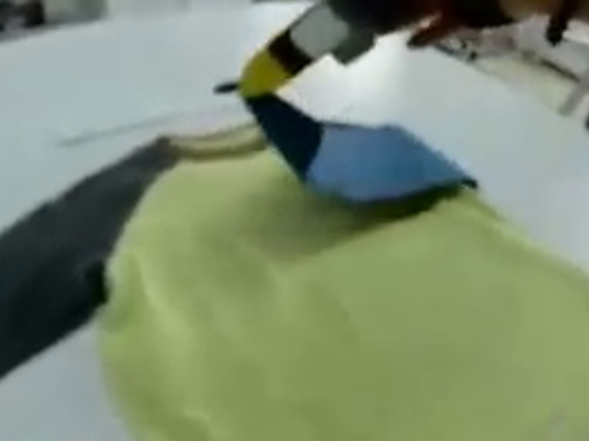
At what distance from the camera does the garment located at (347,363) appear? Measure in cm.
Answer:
26 cm
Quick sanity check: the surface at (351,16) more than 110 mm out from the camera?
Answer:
yes
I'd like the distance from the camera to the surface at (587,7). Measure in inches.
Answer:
7 in
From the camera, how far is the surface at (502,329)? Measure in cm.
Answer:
29 cm
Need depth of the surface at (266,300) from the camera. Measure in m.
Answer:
0.30 m
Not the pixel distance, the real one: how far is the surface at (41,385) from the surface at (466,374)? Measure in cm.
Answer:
25 cm
